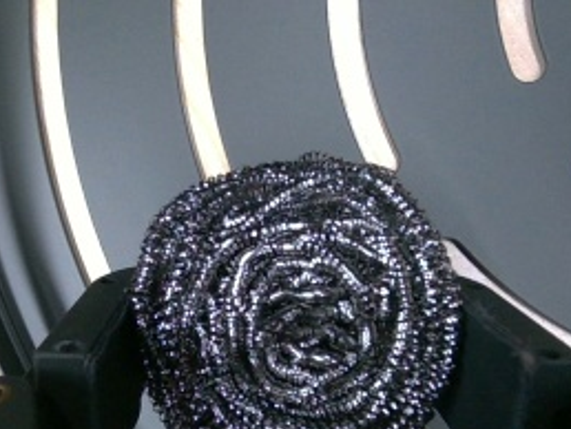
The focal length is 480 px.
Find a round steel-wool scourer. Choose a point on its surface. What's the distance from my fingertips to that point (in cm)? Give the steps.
Where the fingertips would meet: at (274, 293), depth ≈ 11.2 cm
Round steel-wool scourer: at (293, 293), depth ≈ 6.5 cm
Ahead = object depth - fingertip depth = 6.5 - 11.2 = -4.7 cm
Right of the fingertips ≈ -0.1 cm
Down from the fingertips ≈ -0.3 cm
Straight-line distance = sqrt(ahead^2 + right^2 + down^2) = sqrt((-4.7)^2 + (-0.1)^2 + (-0.3)^2) = 4.7 cm
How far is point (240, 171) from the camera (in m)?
0.074
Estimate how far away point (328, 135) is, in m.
0.124
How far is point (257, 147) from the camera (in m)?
0.127
